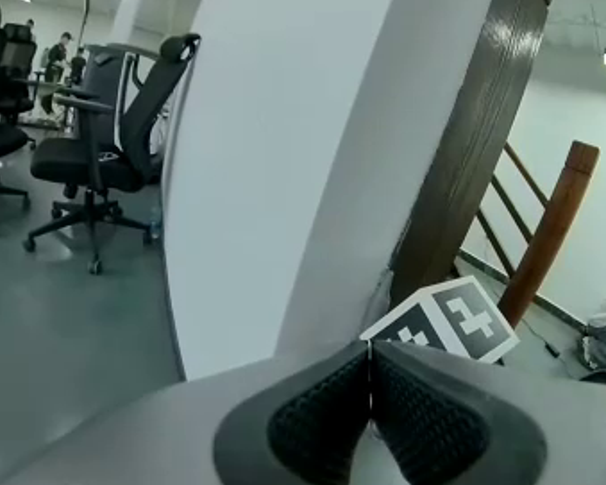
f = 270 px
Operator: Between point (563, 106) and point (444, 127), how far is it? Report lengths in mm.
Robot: 2880 mm
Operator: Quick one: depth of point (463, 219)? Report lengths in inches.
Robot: 11.2 in
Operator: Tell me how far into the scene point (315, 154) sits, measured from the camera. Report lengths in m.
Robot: 0.195 m
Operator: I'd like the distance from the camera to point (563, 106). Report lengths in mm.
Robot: 1562 mm
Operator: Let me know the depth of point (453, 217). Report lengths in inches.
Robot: 10.6 in
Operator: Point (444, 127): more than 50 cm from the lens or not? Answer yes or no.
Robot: no
